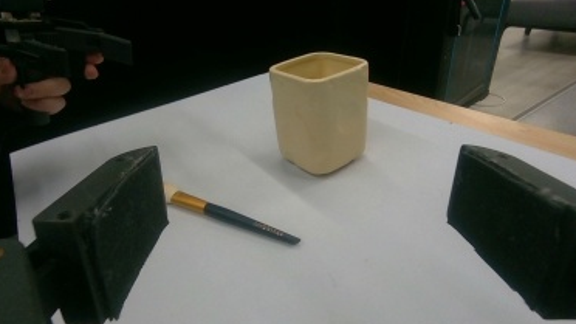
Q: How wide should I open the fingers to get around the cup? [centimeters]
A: Close to 9.7 cm.
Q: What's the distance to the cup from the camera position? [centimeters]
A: About 30.7 cm.
